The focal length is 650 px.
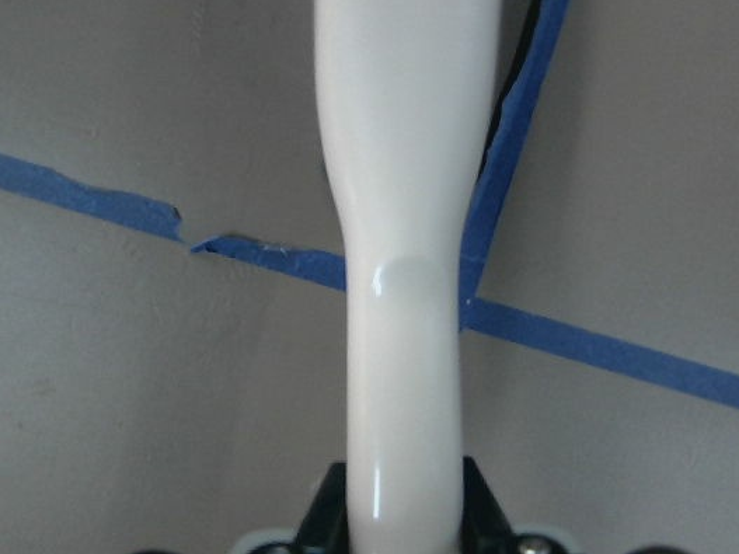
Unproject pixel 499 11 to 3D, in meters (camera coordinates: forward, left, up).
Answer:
(0.166, -0.033, 0.068)

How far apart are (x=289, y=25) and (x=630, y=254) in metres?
0.116

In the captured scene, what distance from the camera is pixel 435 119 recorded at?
15.1 centimetres

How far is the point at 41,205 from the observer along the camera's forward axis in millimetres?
184

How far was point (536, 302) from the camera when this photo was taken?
0.191 metres

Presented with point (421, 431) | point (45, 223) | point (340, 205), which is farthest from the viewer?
point (45, 223)

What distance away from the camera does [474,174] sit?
159mm

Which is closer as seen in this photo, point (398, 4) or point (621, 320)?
point (398, 4)

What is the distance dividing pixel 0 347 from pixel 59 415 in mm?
27

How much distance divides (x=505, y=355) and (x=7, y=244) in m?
0.148

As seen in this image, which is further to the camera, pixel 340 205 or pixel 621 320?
pixel 621 320

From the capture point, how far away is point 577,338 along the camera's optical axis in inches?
7.59

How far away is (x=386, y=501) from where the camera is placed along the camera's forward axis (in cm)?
12.9

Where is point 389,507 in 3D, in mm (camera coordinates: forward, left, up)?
(129, -4, -45)

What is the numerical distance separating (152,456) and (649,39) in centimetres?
18.7

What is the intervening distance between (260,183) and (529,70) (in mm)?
81

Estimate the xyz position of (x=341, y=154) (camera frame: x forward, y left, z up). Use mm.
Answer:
(157, 7, 29)

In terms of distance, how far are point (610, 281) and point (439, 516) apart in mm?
95

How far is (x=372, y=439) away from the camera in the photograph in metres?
0.135

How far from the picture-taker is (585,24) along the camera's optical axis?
0.589ft

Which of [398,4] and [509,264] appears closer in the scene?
[398,4]

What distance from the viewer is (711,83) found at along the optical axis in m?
0.183

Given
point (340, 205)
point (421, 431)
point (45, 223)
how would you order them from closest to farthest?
point (421, 431), point (340, 205), point (45, 223)
